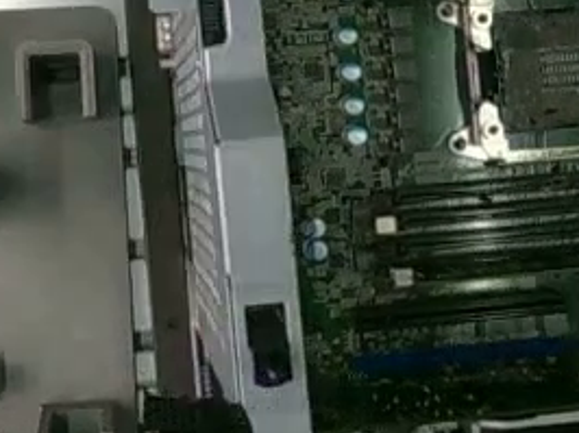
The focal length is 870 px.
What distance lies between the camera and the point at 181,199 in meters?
0.35

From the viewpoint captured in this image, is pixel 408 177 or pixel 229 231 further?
pixel 408 177

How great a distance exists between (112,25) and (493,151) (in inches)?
6.66

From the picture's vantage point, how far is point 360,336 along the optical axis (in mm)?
376

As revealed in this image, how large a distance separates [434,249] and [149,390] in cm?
13.4

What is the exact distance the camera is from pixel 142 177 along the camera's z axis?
0.36 m

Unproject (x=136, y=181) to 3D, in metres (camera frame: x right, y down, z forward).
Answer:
(-0.066, -0.015, 0.369)

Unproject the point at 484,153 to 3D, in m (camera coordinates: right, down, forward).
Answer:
(0.080, -0.027, 0.379)

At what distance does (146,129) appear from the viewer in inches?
14.00

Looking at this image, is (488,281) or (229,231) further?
(488,281)

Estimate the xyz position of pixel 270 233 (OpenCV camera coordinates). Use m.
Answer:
(-0.005, 0.004, 0.211)

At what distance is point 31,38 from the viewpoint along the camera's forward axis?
351 mm

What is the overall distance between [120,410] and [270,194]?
19.6 centimetres

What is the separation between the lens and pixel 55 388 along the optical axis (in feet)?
1.20

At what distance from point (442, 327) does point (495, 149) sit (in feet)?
0.25

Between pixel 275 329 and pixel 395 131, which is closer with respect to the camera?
pixel 275 329

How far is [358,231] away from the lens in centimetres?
36.8

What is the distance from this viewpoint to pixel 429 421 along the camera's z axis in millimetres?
316

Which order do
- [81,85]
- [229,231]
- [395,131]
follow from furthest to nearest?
[395,131], [81,85], [229,231]

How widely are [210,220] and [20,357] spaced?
164mm

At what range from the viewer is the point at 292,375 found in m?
0.22

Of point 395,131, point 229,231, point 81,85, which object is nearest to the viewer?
point 229,231
